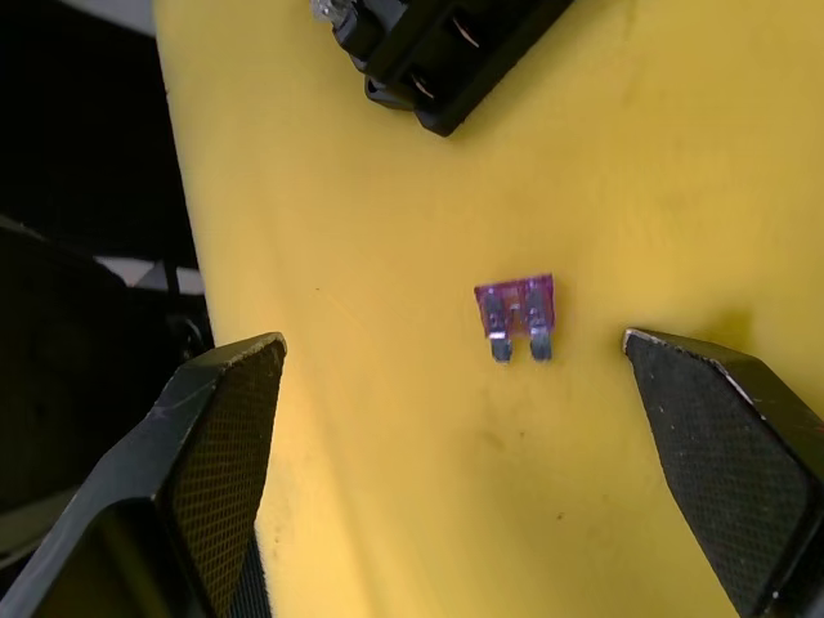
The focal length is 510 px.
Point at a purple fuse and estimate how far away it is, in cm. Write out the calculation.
Position in the image: (516, 308)
Opposite edges: (484, 327), (554, 316)
Size in pixels = sqrt((554 - 484)**2 + (327 - 316)**2) = 71 px
True size ~ 1.6 cm
Depth = focal length * true size / size in pixels = 510 * 1.6 / 71 = 11.5 cm
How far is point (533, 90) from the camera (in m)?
0.12
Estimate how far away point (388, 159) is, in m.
0.14
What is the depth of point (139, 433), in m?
0.07
